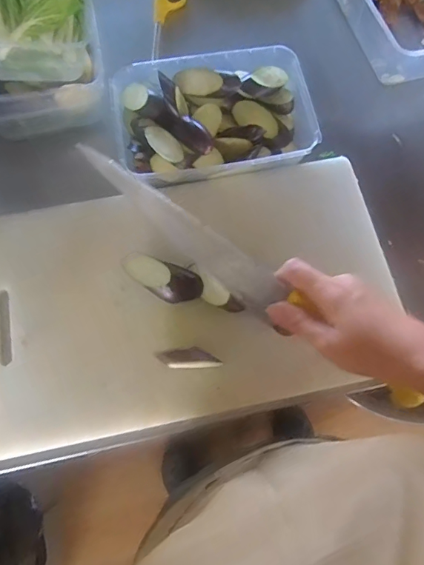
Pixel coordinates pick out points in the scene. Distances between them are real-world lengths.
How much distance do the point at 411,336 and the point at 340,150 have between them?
332 mm

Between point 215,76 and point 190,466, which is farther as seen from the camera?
point 190,466

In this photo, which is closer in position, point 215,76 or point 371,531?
point 371,531

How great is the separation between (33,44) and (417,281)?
0.522 meters

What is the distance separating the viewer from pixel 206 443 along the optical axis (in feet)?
4.250

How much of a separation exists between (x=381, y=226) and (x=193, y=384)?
331 millimetres

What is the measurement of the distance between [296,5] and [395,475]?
65.9 cm

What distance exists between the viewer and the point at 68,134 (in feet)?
1.892

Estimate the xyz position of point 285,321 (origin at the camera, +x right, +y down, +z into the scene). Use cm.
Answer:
(5.9, 3.1, 38.6)

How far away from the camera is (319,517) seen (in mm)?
237

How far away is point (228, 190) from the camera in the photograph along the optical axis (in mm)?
515

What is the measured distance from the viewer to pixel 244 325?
1.582ft

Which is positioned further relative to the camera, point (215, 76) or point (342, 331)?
point (215, 76)

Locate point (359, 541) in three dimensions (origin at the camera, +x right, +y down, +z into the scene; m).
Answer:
(0.065, 0.113, 0.222)

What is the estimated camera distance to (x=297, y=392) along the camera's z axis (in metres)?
0.472

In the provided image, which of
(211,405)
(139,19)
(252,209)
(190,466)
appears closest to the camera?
(211,405)

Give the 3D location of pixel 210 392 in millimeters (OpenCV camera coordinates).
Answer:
(-2, 106, 466)

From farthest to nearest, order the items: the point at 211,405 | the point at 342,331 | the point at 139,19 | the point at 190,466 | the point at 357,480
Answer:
the point at 190,466 > the point at 139,19 > the point at 211,405 > the point at 342,331 > the point at 357,480

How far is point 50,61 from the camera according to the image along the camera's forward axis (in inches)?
17.07

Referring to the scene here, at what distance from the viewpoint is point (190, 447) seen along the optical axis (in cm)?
128.7

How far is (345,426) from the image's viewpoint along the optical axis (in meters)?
1.196

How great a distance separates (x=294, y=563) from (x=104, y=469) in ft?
3.986

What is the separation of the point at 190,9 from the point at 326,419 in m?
1.016
